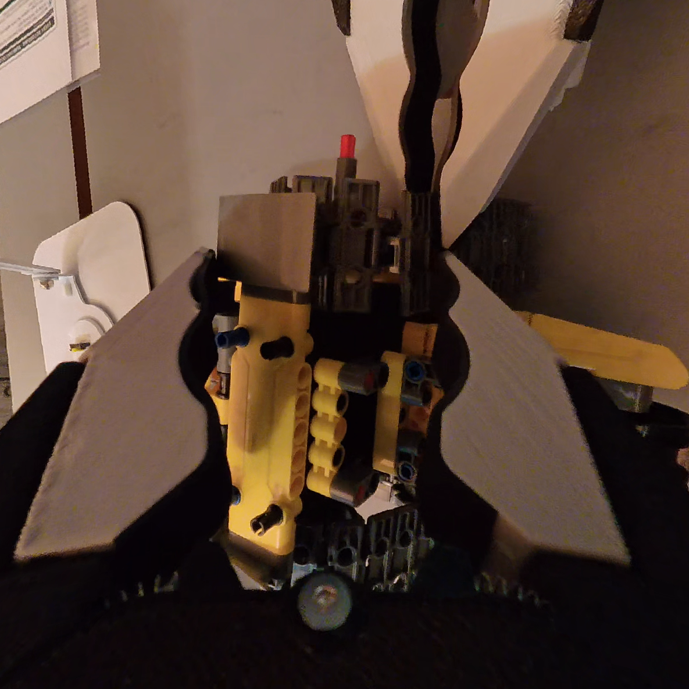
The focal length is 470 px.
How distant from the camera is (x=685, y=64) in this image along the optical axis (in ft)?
0.554

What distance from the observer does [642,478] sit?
73 millimetres

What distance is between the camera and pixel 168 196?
0.325 meters

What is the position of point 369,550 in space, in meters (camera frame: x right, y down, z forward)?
(0.007, 0.065, 0.157)

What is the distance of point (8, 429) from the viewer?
0.076m

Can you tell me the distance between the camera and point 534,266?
0.674ft

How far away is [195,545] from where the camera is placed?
0.072 metres

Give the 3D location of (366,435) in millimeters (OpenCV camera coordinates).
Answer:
(6, 28, 154)

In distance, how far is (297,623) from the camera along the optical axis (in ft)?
0.174

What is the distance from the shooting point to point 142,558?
65 mm

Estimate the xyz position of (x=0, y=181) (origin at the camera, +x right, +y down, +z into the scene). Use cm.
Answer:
(-35.1, -16.8, 45.3)

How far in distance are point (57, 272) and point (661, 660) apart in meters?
0.429

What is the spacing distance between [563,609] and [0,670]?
0.203ft

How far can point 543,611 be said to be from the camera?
0.056 meters

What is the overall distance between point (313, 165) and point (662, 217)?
17.0cm

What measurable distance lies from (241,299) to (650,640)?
10.8 centimetres
